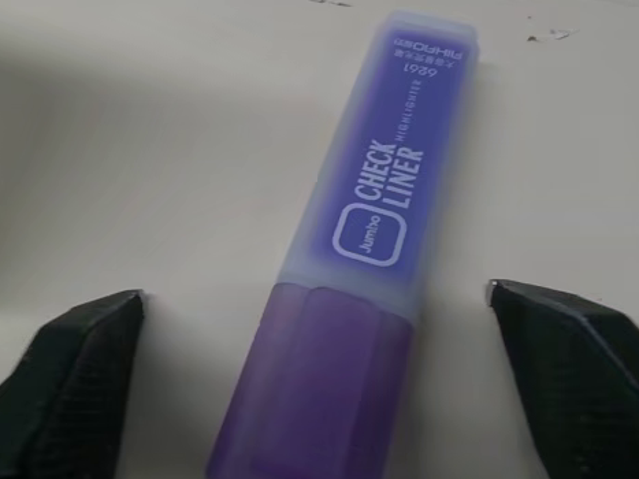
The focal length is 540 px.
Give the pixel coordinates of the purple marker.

<363, 263>

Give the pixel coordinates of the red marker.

I'd need a view that shows the red marker, and this one doesn't.

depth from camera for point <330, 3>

15.8cm

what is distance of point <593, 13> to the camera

16.6cm

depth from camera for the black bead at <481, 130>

I can't answer that: there isn't a black bead in the photo.

